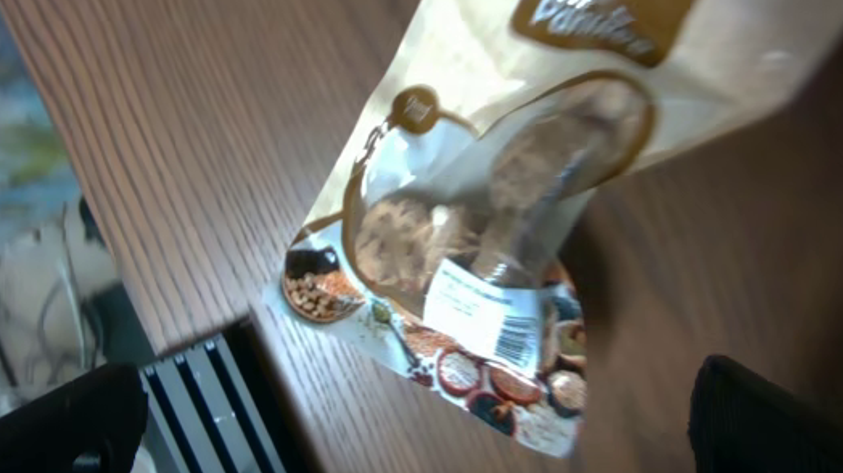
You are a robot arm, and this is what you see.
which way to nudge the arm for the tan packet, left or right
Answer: Right
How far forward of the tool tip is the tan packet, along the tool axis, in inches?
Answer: 6.0 in
